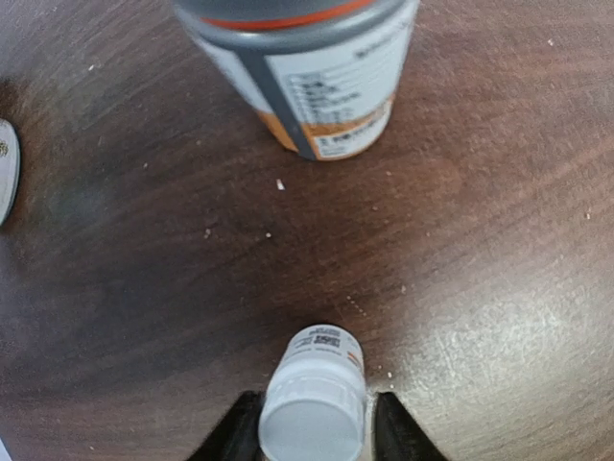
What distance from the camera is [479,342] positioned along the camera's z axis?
12.4 cm

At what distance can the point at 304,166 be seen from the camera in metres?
0.13

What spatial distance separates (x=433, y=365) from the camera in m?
0.13

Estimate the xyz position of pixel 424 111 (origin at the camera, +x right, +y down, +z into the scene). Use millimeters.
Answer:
(47, -55, 126)

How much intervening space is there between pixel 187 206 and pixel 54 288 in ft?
0.37

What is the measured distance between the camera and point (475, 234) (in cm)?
12.4

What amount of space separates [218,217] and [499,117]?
134 mm

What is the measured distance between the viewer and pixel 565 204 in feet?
0.39

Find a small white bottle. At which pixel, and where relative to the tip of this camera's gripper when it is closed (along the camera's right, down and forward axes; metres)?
(313, 399), offset (-0.002, -0.014, -0.019)

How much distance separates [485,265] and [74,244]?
21.2 centimetres

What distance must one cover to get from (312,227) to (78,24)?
0.23 meters

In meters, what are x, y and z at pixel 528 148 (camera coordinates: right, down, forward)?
(0.096, -0.041, 0.120)

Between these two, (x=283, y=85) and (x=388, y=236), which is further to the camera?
(x=388, y=236)

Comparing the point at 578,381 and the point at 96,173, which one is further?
the point at 96,173

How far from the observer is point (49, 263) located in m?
0.15

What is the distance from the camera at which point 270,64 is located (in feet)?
0.17

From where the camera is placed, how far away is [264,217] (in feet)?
0.44

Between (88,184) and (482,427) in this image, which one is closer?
(482,427)
